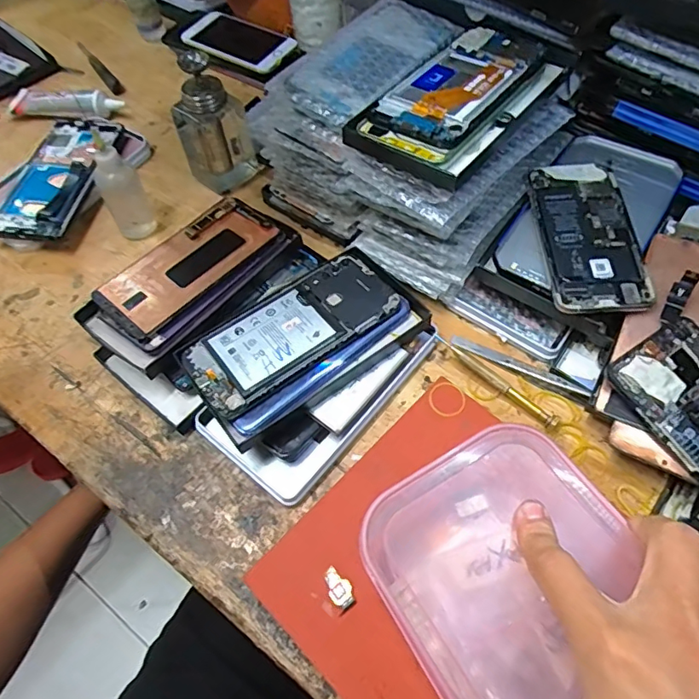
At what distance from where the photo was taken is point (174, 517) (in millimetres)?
358

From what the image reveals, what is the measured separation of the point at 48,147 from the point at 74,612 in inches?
31.79

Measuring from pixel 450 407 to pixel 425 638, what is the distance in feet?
0.51

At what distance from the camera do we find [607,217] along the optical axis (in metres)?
0.41

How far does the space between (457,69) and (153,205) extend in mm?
307

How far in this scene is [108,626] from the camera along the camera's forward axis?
933 mm

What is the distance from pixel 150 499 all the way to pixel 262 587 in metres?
0.10

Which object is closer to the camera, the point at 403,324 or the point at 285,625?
the point at 285,625

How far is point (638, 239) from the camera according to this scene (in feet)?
1.30

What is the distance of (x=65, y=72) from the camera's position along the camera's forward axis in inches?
23.58

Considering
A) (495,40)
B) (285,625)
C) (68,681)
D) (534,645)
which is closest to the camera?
(534,645)

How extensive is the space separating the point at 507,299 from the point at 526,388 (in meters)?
0.07

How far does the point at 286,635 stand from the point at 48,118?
0.57 m

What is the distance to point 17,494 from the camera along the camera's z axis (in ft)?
3.43

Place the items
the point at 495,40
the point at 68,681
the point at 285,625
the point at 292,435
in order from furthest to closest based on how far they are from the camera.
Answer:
the point at 68,681 > the point at 495,40 > the point at 292,435 > the point at 285,625

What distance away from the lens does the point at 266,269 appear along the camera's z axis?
1.452 ft

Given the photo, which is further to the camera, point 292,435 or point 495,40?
point 495,40

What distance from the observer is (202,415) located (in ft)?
1.26

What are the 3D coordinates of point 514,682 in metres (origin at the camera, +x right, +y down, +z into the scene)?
(0.091, 0.183, 0.289)

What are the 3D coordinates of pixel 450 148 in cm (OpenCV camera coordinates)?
(6.8, -13.6, 35.7)

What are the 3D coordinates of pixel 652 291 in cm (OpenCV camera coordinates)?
(21.6, -4.2, 37.5)

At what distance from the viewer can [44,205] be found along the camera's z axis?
488 mm

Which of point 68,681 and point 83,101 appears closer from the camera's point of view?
point 83,101
